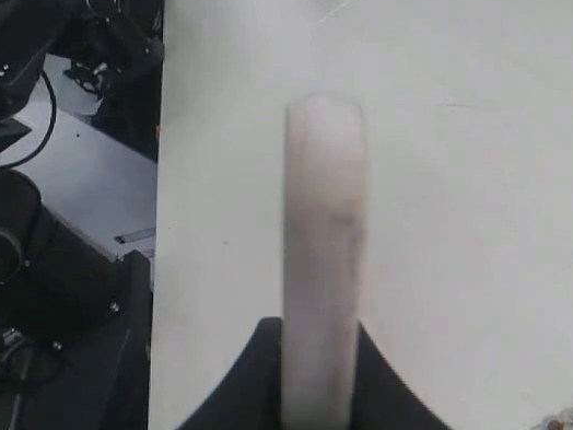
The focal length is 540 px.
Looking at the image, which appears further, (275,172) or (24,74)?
(275,172)

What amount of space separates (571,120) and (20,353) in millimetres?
532

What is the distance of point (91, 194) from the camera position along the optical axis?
1435 millimetres

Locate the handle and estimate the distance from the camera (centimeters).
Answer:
[326, 217], 7.1 centimeters

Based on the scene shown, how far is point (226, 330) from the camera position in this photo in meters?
0.457

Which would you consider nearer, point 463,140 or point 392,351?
point 392,351

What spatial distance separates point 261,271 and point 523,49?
31.2 centimetres

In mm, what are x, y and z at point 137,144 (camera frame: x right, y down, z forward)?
(-386, -182, 1414)

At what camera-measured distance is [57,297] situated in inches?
19.35

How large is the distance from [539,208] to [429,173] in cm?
10.3

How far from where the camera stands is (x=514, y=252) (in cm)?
35.2

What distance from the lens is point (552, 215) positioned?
1.163ft

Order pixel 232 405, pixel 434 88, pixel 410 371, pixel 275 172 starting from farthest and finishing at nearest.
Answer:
pixel 275 172 → pixel 434 88 → pixel 410 371 → pixel 232 405

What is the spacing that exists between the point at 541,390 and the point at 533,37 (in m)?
0.339

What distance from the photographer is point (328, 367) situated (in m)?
0.080

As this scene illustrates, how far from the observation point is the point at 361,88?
1.967ft

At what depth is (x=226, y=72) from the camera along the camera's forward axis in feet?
2.820

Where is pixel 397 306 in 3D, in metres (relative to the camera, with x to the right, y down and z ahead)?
(0.078, 0.064, 0.375)
